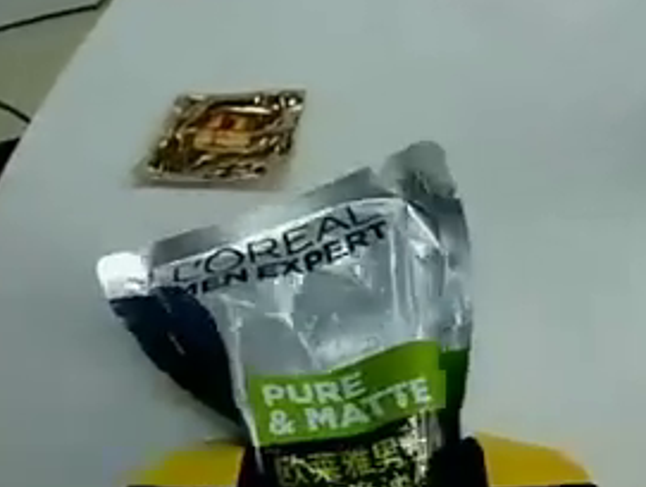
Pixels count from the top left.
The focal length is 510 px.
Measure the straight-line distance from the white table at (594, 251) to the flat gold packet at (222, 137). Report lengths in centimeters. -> 15.5 centimeters
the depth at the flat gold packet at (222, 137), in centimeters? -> 21.0 centimeters
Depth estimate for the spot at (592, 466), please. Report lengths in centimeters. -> 11.3 centimeters
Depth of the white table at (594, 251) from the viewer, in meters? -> 0.159 meters
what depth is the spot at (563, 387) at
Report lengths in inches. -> 5.1 inches
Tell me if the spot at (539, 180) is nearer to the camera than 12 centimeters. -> no
